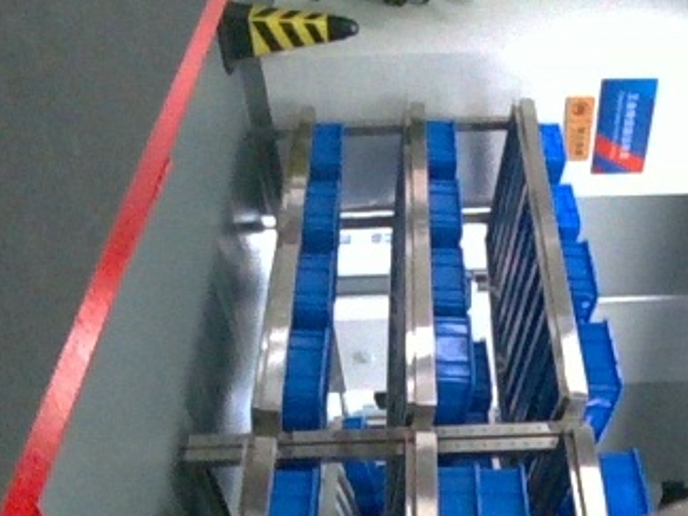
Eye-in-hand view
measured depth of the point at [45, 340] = 35.4 centimetres
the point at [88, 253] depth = 40.2 centimetres
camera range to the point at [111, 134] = 44.7 centimetres
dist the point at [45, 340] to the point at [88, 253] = 6.0 centimetres
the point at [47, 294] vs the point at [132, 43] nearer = The point at [47, 294]
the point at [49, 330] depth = 35.9 centimetres
